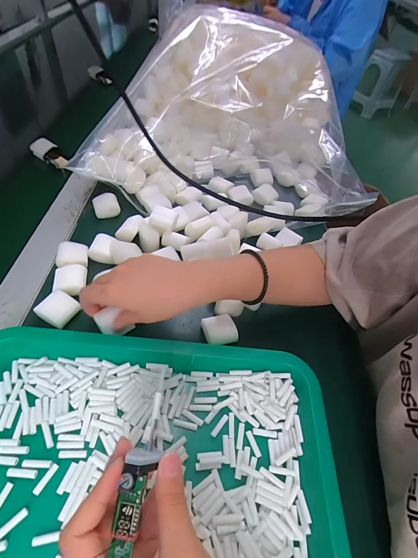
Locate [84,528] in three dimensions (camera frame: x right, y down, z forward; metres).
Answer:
(-0.067, 0.133, 0.145)

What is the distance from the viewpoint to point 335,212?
47.2 centimetres

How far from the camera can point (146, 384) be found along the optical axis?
0.898 feet

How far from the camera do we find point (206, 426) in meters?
0.263

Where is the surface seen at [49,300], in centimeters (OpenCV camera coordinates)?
(-17.8, 2.5, 31.1)

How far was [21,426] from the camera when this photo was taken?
0.243 metres

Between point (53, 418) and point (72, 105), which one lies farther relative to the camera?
point (72, 105)

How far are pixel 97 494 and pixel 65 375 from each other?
14.3 centimetres

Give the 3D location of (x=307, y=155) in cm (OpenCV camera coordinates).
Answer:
(19.8, -24.8, 58.5)

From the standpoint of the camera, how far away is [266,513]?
0.731ft

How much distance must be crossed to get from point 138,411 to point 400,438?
0.733 feet

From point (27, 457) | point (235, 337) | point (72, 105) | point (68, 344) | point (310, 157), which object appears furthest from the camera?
point (72, 105)

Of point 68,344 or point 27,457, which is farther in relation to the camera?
point 68,344

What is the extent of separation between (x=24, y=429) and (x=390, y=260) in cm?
35.4

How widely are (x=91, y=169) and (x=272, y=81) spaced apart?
0.382 metres

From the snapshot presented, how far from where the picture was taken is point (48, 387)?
0.870ft

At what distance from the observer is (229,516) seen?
21.7 centimetres

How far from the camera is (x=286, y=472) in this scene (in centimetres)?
24.2

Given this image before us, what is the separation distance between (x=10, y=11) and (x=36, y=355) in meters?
1.490

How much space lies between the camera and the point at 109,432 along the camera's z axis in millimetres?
247

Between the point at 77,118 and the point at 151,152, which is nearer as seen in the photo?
the point at 151,152

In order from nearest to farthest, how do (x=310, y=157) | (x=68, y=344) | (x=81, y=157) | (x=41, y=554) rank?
(x=41, y=554)
(x=68, y=344)
(x=81, y=157)
(x=310, y=157)

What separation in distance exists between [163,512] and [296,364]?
0.178 meters
